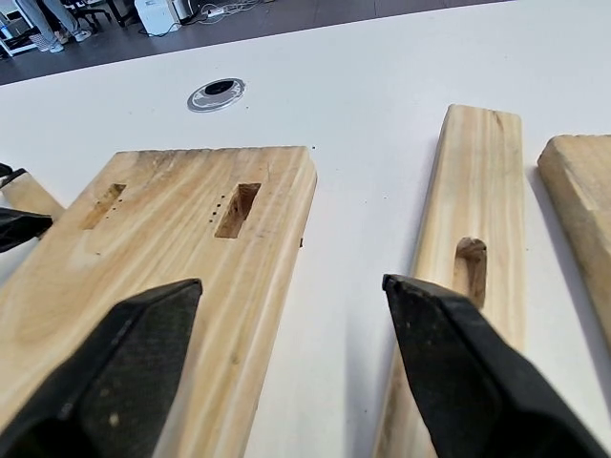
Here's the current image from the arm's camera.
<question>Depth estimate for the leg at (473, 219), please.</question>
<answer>Around 0.135 m.</answer>
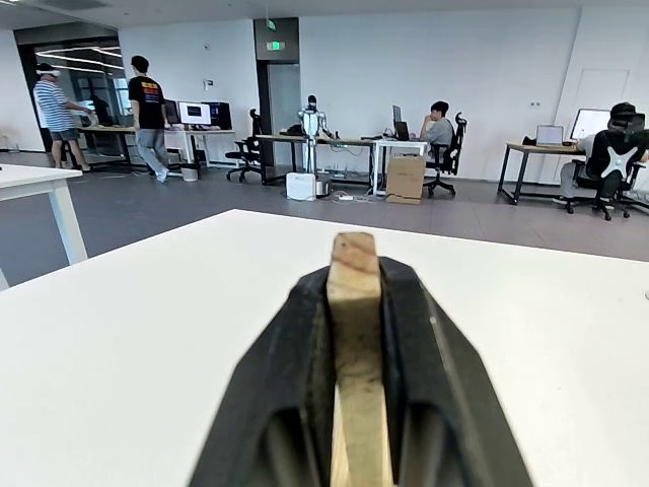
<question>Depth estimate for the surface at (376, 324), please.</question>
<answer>Around 0.074 m.</answer>
